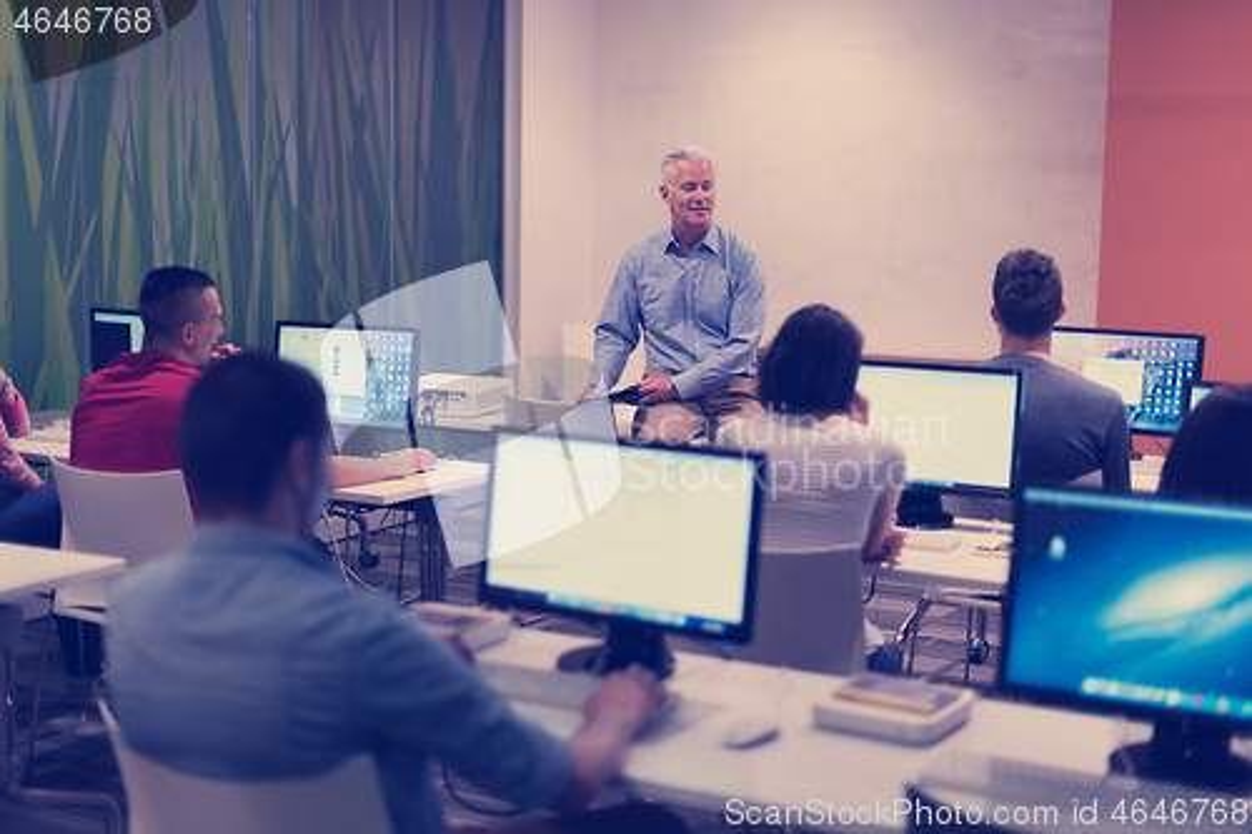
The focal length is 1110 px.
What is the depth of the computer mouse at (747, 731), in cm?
162.9
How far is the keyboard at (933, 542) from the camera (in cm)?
292.2
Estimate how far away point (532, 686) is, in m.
1.825
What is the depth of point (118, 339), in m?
4.438
